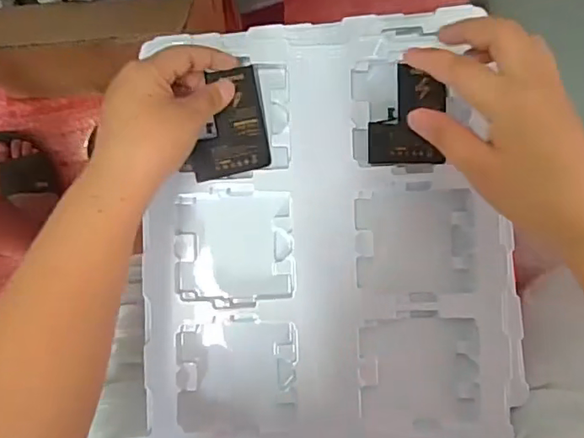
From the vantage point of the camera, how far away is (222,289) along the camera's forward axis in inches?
16.48

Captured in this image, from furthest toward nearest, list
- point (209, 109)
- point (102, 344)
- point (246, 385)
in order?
point (246, 385) → point (209, 109) → point (102, 344)

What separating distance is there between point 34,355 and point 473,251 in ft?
1.032

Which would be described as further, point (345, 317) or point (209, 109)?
point (345, 317)

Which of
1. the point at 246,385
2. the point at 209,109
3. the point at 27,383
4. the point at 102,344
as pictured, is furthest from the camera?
the point at 246,385

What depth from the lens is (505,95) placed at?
0.978ft

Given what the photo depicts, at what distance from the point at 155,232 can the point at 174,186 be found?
0.125 feet

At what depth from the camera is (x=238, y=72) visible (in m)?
0.403

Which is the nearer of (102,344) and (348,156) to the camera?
(102,344)

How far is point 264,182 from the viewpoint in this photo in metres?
0.418

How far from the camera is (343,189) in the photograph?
0.418m

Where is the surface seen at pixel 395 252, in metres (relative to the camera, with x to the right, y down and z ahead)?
(0.081, 0.026, 0.425)

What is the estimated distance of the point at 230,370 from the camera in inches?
16.46

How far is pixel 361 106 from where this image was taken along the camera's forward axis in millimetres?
423

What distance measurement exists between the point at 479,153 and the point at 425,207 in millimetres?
119

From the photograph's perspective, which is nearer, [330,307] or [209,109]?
[209,109]

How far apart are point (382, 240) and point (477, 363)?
0.119 m

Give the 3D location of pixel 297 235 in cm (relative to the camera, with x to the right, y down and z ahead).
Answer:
(0.4, 1.3, 41.7)

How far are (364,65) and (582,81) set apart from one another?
2.529 ft

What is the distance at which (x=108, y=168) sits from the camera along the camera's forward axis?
0.323m

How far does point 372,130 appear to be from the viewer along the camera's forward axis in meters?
0.424

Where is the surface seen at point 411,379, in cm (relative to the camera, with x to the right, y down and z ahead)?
(9.4, 12.6, 42.4)
